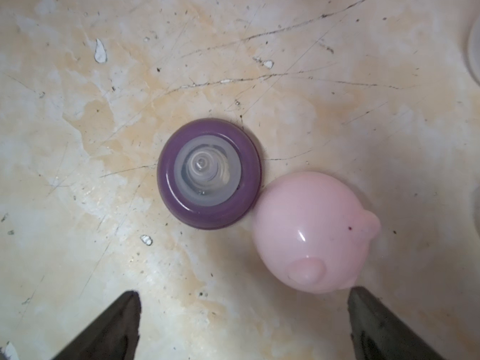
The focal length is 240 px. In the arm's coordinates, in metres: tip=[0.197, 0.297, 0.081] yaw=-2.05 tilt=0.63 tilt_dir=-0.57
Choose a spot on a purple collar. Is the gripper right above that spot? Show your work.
Purple collar: pixel (208, 174)
Going straight down, the gripper lands at: (236, 273)
Error right in the picture ≈ -0.018 m
Error up in the picture ≈ 0.056 m
Picture right, in the arm's axes = (cos(yaw), sin(yaw)) = (cos(-2.05), sin(-2.05)) = (-0.461, -0.887)
Picture up, in the arm's axes = (-sin(yaw), cos(yaw)) = (0.887, -0.461)
Move = error right * picture right + error up * picture up = -0.018 * (-0.461, -0.887) + 0.056 * (0.887, -0.461) = (0.058, -0.010) m
Goal = tip + move = (0.197, 0.297) + (0.058, -0.010) = (0.255, 0.287) m
Length of the move = sqrt(0.058^2 + (-0.010)^2) = 0.059 m
Lined up (within 0.02 m)? 0.059 >= 0.02, so no
